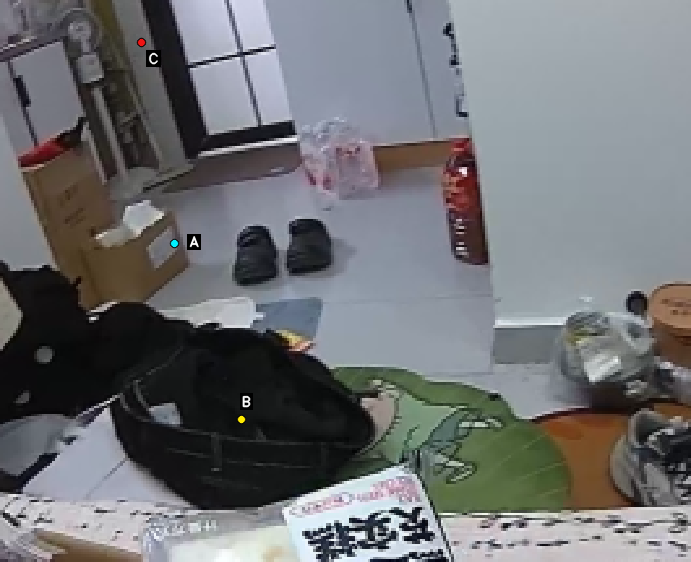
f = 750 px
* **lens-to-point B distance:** 1.08 m
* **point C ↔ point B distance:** 2.41 m
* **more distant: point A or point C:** Point C
